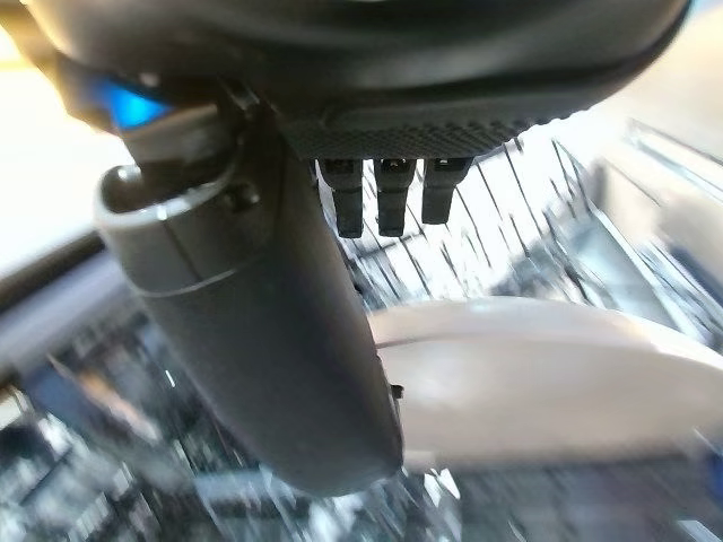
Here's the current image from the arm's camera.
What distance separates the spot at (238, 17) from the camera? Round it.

~4 cm

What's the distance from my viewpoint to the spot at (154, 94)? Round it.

~5 cm

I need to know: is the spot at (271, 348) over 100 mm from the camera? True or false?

false

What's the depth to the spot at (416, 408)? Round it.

~19 cm

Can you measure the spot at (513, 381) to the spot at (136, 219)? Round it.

~17 cm

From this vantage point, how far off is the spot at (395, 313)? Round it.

~15 cm

